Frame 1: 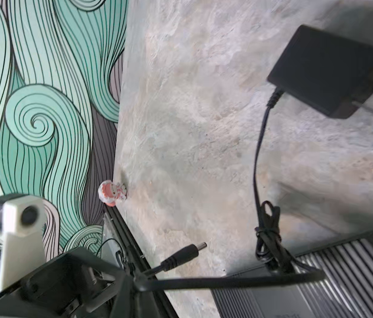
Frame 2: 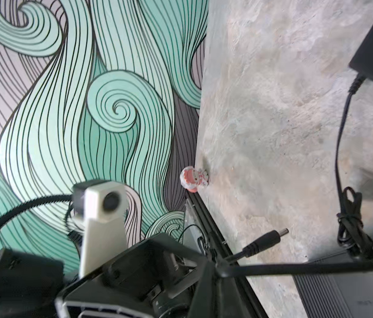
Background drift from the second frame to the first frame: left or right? left
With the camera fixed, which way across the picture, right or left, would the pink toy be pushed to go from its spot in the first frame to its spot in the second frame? right
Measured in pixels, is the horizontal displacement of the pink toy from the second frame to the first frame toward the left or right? left
